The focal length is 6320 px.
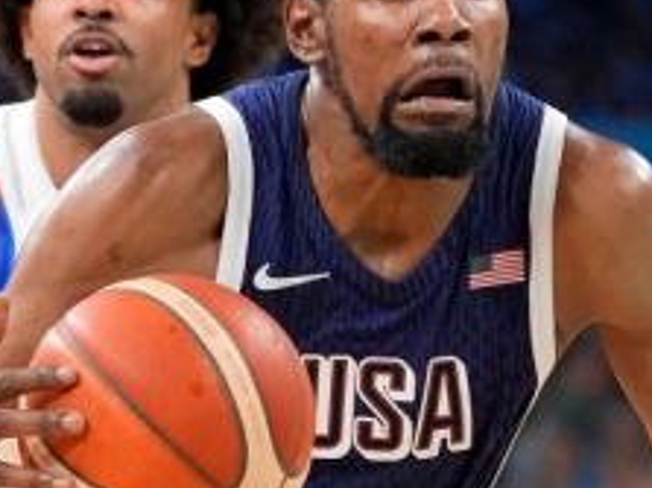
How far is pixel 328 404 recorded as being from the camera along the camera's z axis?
8.73m

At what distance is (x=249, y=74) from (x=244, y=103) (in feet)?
8.77

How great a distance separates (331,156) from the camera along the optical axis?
28.9 feet

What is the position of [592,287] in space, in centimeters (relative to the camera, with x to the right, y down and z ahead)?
(38, 6, 896)

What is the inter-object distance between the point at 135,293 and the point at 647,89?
24.1m

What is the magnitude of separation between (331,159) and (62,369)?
0.94 m

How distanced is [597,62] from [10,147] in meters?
22.0

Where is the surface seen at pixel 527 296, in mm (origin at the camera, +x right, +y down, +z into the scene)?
(284, 74, 8900)

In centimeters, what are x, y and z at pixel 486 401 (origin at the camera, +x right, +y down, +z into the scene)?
(23, 22, 889)

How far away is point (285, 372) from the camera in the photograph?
8.18 metres

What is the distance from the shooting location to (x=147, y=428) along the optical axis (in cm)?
798

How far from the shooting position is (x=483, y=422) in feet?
29.2

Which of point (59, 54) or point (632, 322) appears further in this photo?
point (59, 54)

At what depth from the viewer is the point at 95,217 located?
8.60 metres

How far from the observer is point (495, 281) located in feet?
29.0

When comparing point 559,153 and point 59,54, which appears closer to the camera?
point 559,153

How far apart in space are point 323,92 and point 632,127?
849 inches

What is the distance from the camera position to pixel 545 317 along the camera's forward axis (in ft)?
29.3

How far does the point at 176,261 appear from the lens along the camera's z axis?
28.6 ft

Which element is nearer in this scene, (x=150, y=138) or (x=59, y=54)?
(x=150, y=138)

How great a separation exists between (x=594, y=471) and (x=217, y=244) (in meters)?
21.7
